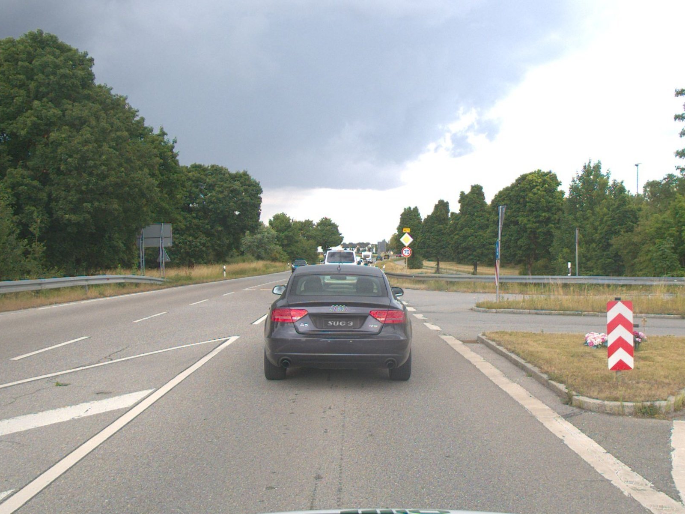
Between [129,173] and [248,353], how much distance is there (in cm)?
2884

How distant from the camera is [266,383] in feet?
27.6

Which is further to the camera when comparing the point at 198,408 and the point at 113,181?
the point at 113,181

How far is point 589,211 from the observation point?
49.8 metres

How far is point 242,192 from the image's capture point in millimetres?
66866

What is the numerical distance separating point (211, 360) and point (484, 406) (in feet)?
15.2

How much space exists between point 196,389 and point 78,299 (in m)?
17.1

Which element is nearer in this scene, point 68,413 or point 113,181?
point 68,413

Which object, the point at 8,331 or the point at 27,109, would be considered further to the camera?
the point at 27,109

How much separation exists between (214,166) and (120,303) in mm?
47096

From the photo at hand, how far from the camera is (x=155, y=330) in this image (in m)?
14.4

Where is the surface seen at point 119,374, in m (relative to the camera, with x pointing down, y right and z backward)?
(1.44, -2.88, -9.01)

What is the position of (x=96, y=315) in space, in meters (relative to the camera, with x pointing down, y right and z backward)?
(1.42, -6.28, -17.85)

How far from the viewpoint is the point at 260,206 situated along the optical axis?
68.6 m

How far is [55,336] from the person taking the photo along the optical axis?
13.2 metres

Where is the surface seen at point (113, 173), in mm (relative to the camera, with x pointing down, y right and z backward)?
(-3678, -10525, -32032)

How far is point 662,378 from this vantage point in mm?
7871

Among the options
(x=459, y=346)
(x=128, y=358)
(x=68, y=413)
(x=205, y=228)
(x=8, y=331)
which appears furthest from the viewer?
(x=205, y=228)

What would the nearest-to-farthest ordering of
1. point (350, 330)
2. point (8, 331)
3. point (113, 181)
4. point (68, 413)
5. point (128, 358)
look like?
point (68, 413), point (350, 330), point (128, 358), point (8, 331), point (113, 181)

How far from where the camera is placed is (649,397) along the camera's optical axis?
7.10 meters

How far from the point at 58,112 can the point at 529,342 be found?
27916 millimetres

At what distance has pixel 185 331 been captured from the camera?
14249mm

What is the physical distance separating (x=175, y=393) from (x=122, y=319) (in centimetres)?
977
